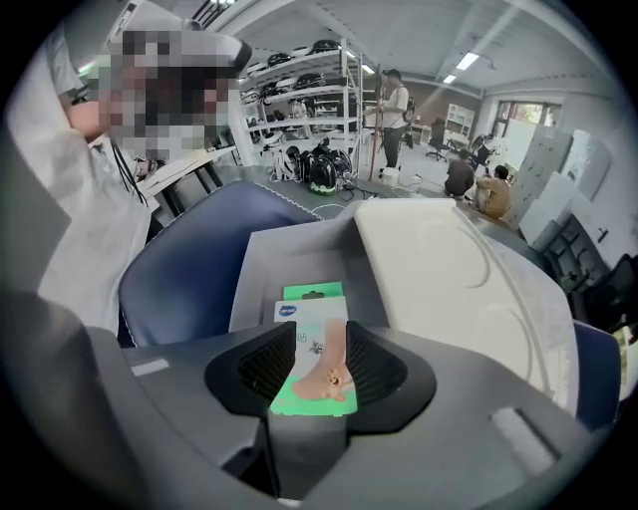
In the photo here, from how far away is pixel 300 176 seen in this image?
6.161ft

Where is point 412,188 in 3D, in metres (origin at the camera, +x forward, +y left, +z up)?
(2.173, -1.526, 0.995)

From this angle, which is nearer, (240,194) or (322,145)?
(240,194)

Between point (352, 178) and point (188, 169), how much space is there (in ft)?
5.670

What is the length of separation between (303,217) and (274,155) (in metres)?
1.971

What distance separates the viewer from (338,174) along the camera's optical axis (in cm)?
156.2

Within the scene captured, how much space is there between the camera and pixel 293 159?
1.947m

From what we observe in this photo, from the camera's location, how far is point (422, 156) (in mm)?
3365

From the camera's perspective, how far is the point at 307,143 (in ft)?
7.113

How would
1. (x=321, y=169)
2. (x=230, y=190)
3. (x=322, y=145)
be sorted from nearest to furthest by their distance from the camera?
(x=230, y=190) < (x=321, y=169) < (x=322, y=145)

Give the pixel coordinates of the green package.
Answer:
(312, 312)

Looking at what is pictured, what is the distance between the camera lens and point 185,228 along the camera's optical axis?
0.522 feet

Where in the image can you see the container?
(261, 268)

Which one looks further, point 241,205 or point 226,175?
point 226,175

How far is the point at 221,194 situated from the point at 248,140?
3.194m

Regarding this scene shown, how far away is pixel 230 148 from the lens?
849 mm

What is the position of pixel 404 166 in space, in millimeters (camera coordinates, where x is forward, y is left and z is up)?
(2838, -1860, 1816)

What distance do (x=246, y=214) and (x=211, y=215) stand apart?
0.181ft

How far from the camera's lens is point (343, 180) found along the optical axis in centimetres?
164.1
